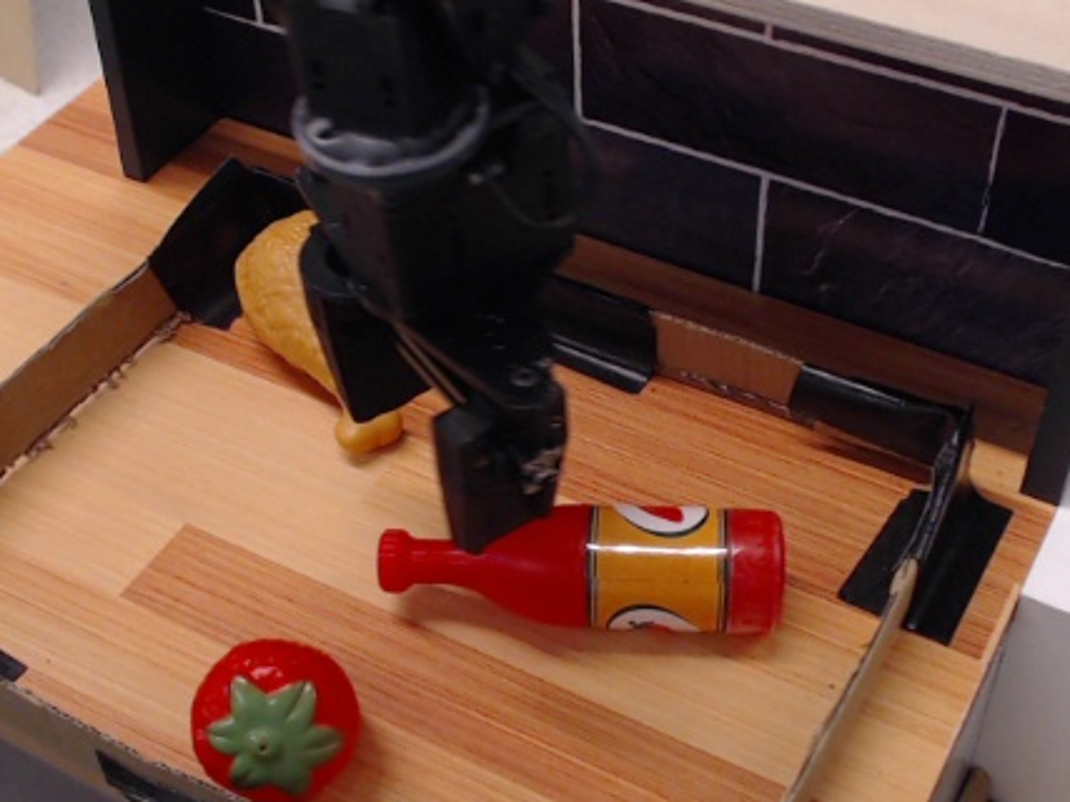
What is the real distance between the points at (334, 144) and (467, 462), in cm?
7.5
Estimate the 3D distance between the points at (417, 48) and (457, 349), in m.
0.069
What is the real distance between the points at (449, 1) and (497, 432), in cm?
9.7
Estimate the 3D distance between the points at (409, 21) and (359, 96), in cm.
2.3
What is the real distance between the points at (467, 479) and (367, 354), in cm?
6.7
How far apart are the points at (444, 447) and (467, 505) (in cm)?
1.6
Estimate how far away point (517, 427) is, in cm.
33.8
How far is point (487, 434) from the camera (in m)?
0.333
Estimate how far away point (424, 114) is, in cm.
29.9
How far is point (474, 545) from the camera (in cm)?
36.7
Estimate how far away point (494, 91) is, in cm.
31.9
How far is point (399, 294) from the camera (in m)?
0.331
